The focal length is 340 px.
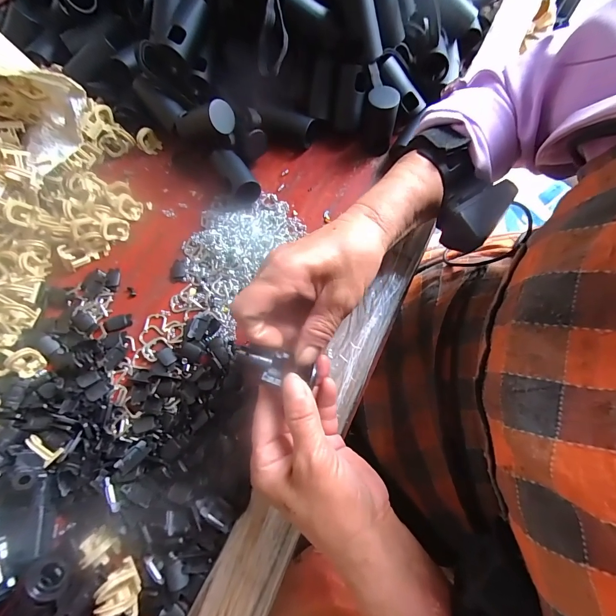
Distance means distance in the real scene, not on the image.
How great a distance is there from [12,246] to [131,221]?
0.348ft

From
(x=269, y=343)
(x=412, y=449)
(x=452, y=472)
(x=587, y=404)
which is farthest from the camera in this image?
(x=412, y=449)

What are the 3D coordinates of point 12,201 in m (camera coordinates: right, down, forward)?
(-0.270, -0.098, 0.312)

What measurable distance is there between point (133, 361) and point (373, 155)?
32.3 centimetres

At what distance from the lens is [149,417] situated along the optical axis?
0.907ft

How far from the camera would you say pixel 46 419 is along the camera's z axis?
280mm

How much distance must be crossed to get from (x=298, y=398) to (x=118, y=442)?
16.0cm

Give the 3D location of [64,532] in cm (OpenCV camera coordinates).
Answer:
(-17.9, 16.4, 25.6)

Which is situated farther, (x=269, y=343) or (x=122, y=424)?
(x=122, y=424)

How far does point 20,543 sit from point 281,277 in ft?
0.840

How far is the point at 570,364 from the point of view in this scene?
5.79 inches

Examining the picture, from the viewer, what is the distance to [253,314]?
201mm

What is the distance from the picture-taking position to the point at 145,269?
33.8 cm

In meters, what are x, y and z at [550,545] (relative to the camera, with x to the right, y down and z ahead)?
(0.100, 0.098, 0.141)

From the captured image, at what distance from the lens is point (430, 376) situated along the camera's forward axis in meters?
0.286

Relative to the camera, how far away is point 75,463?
25.8cm

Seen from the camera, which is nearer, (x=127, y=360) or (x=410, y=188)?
(x=410, y=188)

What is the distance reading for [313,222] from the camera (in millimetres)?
346

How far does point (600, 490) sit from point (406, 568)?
0.114 metres

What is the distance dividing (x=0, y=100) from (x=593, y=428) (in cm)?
50.4

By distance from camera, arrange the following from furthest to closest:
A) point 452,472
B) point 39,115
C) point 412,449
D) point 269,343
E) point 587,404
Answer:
1. point 39,115
2. point 412,449
3. point 452,472
4. point 269,343
5. point 587,404

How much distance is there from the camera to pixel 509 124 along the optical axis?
0.792 ft

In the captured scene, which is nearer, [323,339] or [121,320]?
[323,339]
